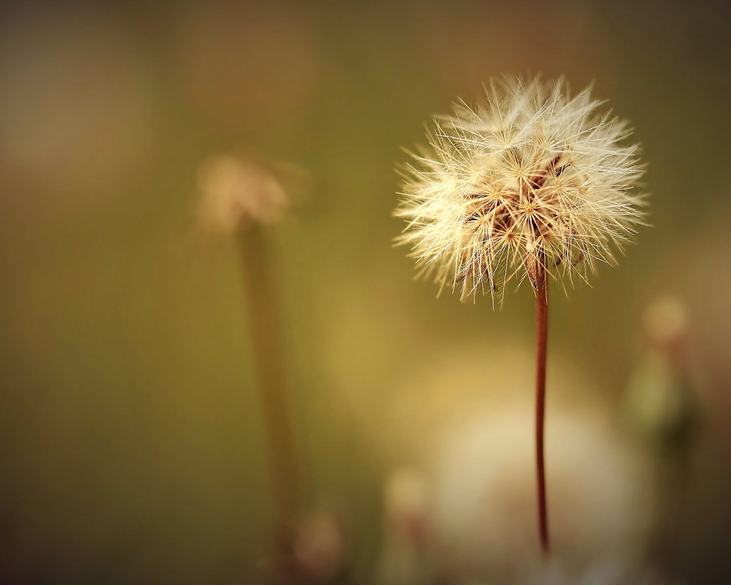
What's the depth of the dandelion seed at (523,201) in this frame, in millimetres?
=> 74
Is the dandelion seed at (523,201)'s width under 71 millimeters?
=> Yes
